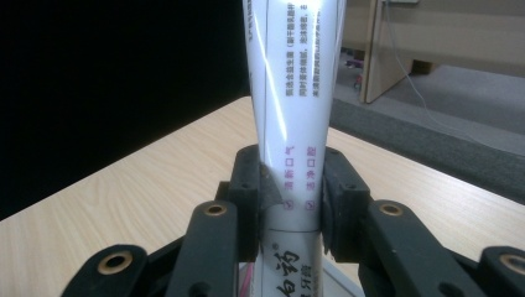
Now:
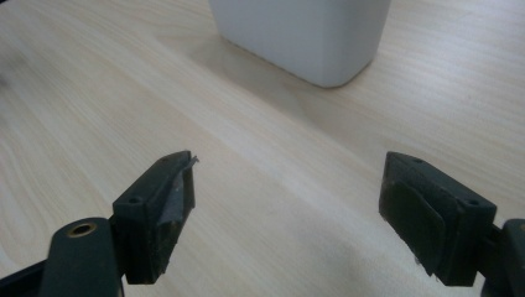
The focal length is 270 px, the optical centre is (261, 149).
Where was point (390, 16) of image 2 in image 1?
out of view
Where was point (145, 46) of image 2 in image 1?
out of view
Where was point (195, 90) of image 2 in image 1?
out of view
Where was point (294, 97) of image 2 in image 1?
out of view
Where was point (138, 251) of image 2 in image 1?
on the gripper
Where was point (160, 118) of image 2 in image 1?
out of view
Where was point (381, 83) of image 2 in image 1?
out of view
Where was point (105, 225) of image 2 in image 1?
on the gripper
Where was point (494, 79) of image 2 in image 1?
out of view
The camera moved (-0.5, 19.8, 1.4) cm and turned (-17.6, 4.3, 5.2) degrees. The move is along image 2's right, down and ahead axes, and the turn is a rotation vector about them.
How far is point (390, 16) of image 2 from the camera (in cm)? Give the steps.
In image 1: out of view, so can't triangulate
Depth ≈ 24.5 cm
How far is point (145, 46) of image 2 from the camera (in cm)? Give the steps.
In image 1: out of view, so can't triangulate
Depth ≈ 27.1 cm
